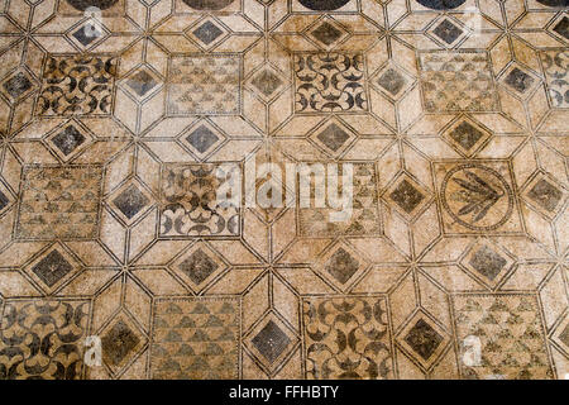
### What's the as-the-crow-flies distance from the spot at (324, 241) to the square mosaic panel located at (502, 336)?
distance from the spot at (324, 241) to the square mosaic panel located at (502, 336) is roughly 1.32 meters

### At what distance from the camera does the square mosaic panel located at (502, 336) appear?
The picture puts the square mosaic panel located at (502, 336) at a depth of 4.91 meters.

### Please compute the straight-line distance between the spot at (65, 149) and the spot at (333, 155).
Straight-line distance, the spot at (65, 149) to the spot at (333, 155): 1.91 meters.

### How much distance separates the camera from the spot at (324, 241)?
The distance from the camera to the spot at (324, 241) is 5.15 meters.

### Is the spot at (65, 149) at less than 3 meters from the camera?
no

### Estimate the camera's range to the spot at (49, 232).
The distance between the lens and the spot at (49, 232) is 5.16 meters.

